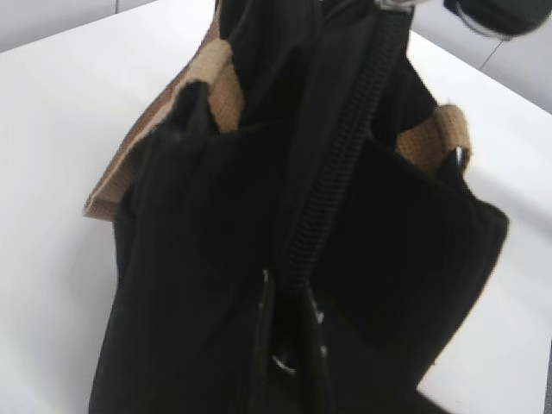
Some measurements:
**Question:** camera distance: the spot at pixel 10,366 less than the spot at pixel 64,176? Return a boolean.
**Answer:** true

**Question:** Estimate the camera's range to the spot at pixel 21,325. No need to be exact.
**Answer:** Roughly 21 centimeters from the viewpoint.

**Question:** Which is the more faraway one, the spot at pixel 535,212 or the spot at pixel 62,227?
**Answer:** Probably the spot at pixel 535,212.

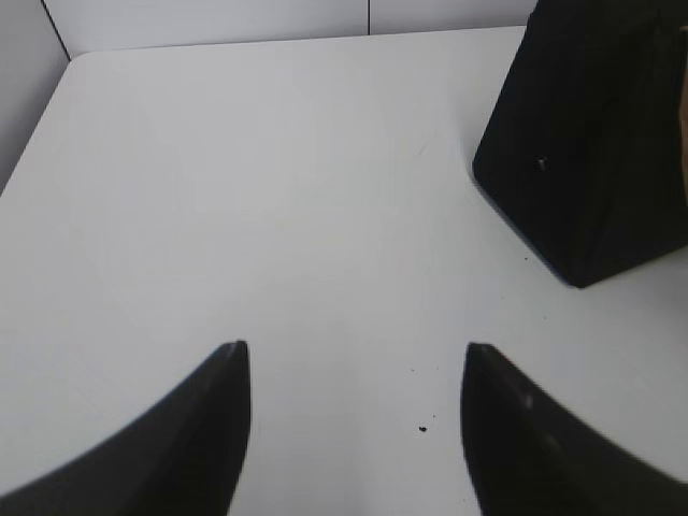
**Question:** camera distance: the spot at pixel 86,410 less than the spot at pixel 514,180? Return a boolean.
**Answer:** true

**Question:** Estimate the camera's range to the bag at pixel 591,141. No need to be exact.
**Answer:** Roughly 34 centimeters from the viewpoint.

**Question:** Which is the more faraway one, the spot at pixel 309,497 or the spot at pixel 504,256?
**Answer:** Probably the spot at pixel 504,256.

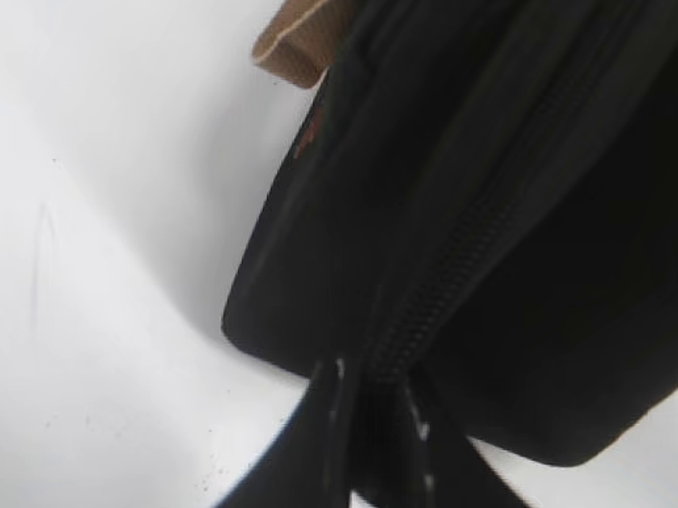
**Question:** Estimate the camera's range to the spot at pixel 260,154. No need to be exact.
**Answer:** Roughly 24 centimeters from the viewpoint.

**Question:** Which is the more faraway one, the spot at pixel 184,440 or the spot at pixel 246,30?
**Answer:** Probably the spot at pixel 246,30.

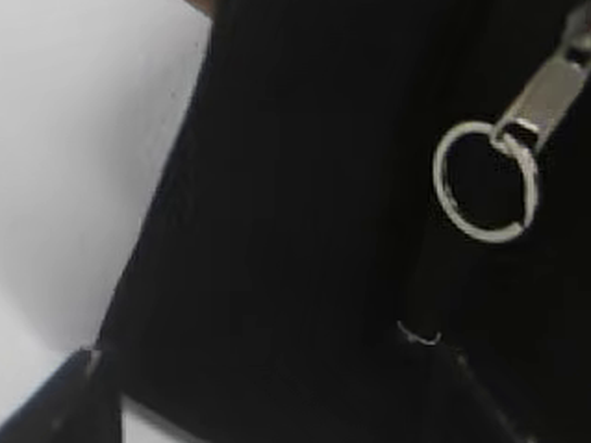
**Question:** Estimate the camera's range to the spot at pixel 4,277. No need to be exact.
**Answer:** Roughly 22 centimeters from the viewpoint.

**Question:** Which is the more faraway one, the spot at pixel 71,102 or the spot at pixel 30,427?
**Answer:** Probably the spot at pixel 71,102.

